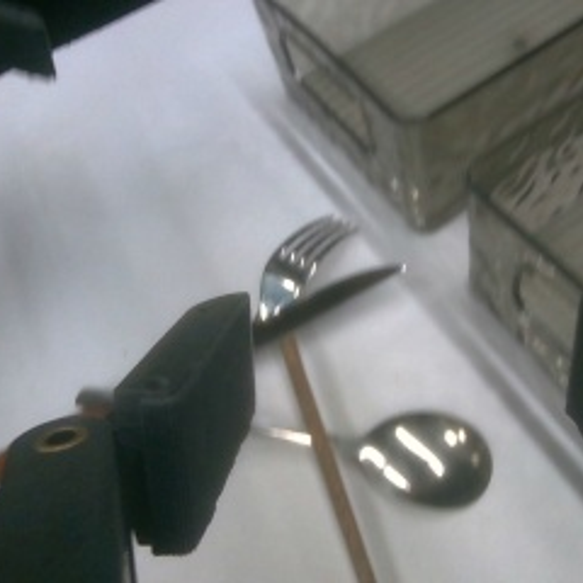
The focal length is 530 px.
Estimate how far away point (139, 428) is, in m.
0.065
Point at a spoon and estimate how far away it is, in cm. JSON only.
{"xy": [423, 455], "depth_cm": 21.6}
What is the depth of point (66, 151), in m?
0.341
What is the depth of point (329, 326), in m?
0.251
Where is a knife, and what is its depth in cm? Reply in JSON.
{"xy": [334, 295], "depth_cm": 24.2}
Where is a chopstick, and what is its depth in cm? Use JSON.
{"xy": [290, 346], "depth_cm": 24.7}
